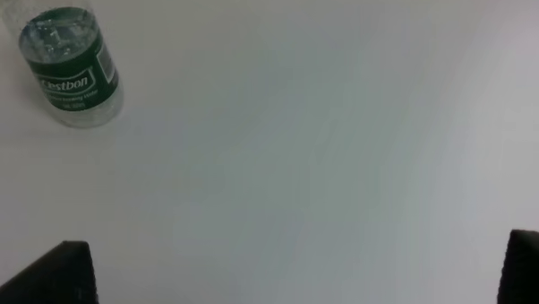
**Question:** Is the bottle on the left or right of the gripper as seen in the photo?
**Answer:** left

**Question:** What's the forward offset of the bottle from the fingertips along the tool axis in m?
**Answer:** 0.249

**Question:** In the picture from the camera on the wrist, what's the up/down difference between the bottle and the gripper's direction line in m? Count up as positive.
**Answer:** 0.019

